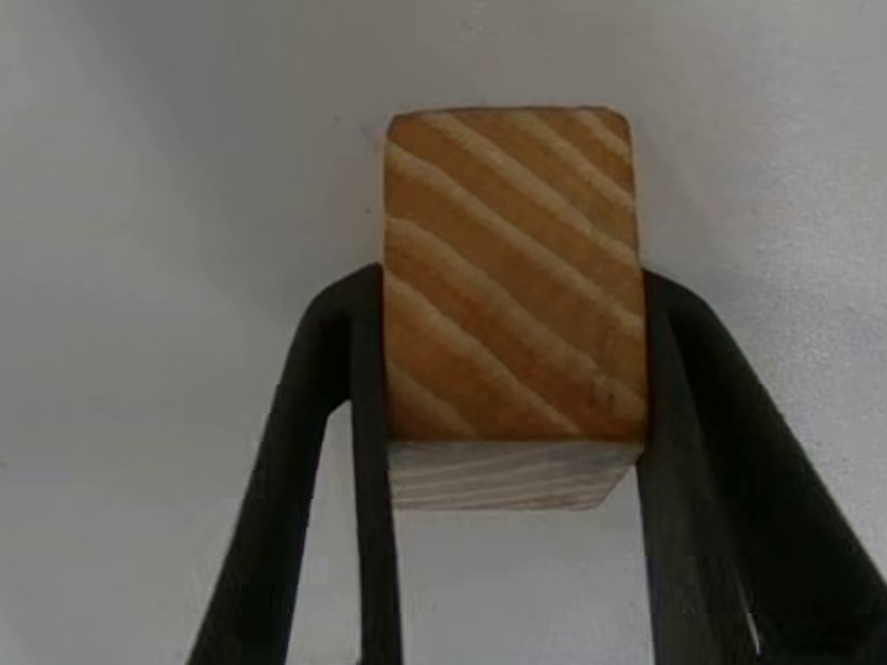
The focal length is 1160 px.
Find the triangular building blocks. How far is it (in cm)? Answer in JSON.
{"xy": [510, 236], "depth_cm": 10.5}
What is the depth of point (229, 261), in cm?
12.7
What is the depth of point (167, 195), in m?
0.123
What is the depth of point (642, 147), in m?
0.123
